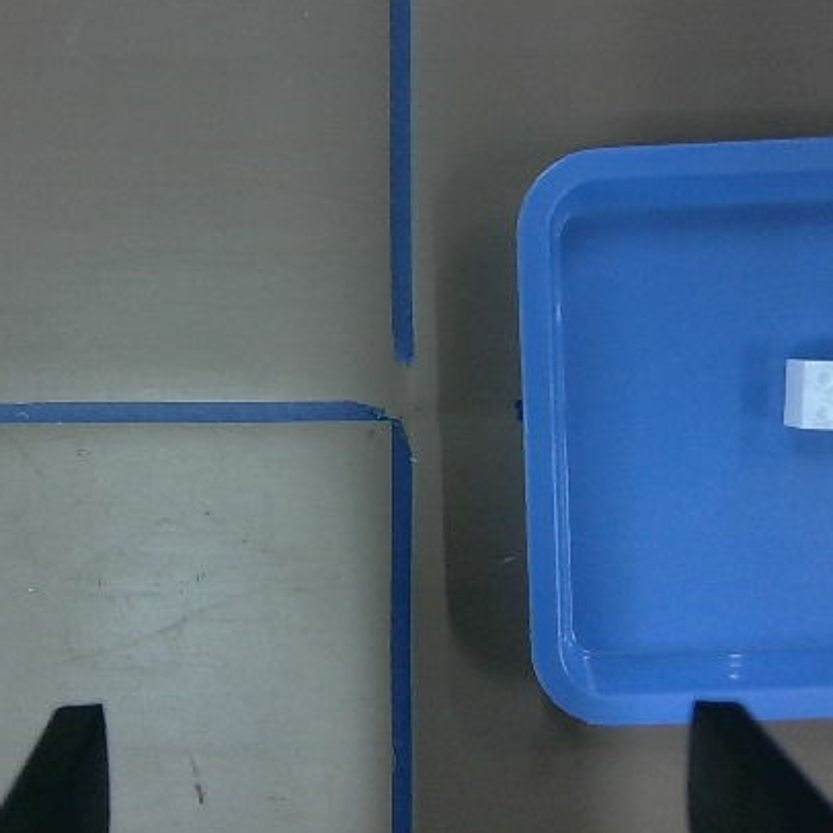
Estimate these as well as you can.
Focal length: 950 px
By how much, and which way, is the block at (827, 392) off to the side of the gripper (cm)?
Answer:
Right 21.6 centimeters
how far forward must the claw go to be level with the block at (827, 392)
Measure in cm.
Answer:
28.6 centimeters
